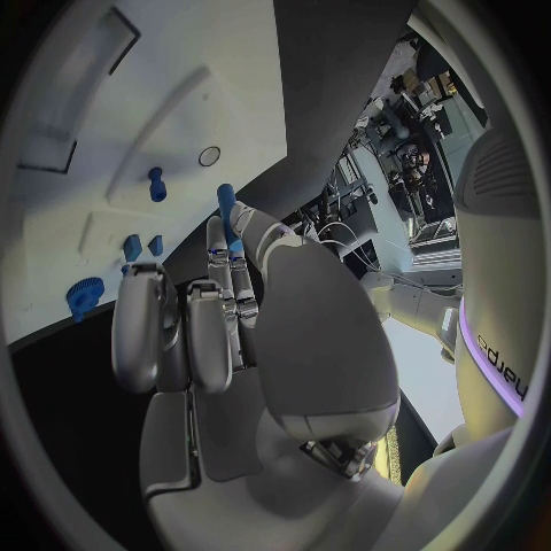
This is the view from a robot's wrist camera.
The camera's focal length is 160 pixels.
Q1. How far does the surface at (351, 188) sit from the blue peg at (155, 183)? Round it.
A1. Roughly 154 cm.

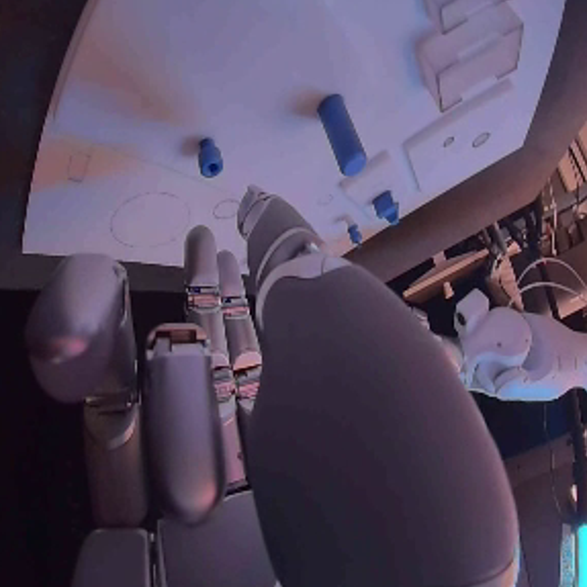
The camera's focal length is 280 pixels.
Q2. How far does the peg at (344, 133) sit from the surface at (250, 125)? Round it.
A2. Roughly 6 cm.

